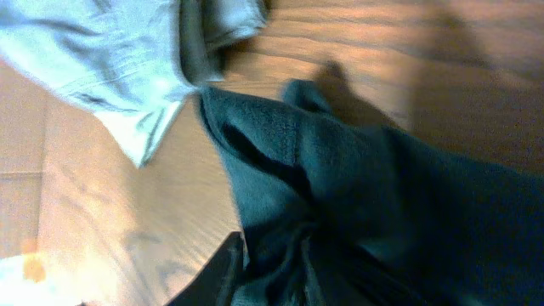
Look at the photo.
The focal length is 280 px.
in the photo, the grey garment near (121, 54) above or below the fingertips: above
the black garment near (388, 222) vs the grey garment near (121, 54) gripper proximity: the black garment
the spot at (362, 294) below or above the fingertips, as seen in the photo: below
